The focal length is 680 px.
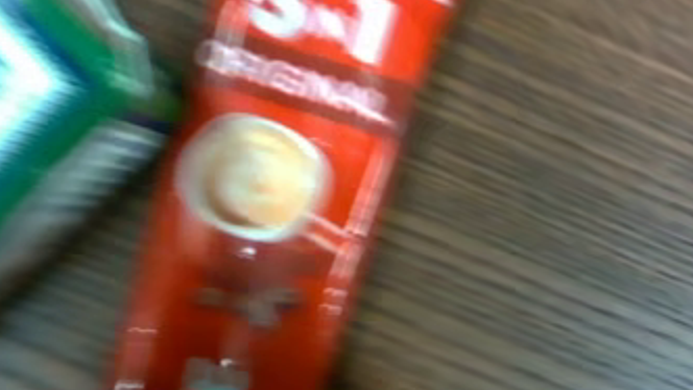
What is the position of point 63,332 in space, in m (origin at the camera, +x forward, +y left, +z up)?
(0.100, 0.044, -0.022)

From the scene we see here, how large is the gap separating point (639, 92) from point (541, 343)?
4.0 centimetres

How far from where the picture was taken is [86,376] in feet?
0.330

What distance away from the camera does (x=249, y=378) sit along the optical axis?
9.2cm

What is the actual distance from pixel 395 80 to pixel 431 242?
0.026 metres

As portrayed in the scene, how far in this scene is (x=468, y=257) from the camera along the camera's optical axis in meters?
0.106

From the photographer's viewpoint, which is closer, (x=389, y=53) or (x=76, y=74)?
(x=76, y=74)

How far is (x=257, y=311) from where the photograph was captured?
0.091 m

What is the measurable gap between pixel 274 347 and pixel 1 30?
0.173ft

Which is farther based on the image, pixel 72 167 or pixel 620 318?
pixel 620 318

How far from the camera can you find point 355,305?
10.4 cm

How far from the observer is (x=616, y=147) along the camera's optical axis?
4.20 inches

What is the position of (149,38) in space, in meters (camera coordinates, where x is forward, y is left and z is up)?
(0.097, 0.029, 0.023)

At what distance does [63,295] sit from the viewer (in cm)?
9.9

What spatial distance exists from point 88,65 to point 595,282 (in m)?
0.081

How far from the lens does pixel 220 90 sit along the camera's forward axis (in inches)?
3.55

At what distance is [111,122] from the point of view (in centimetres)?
6.9

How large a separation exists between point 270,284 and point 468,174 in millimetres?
35

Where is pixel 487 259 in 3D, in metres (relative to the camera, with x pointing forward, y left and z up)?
(0.106, -0.021, -0.010)

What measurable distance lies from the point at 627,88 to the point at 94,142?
7.7 centimetres

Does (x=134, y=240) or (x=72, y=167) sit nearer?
(x=72, y=167)
